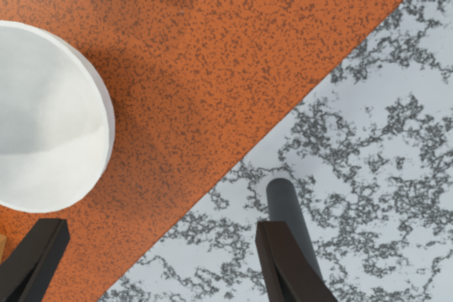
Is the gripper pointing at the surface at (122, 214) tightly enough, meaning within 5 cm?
nope
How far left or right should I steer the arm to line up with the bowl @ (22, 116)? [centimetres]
left by 13.2 cm
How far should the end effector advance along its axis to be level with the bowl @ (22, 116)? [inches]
6.5 in
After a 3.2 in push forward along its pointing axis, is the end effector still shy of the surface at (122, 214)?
yep
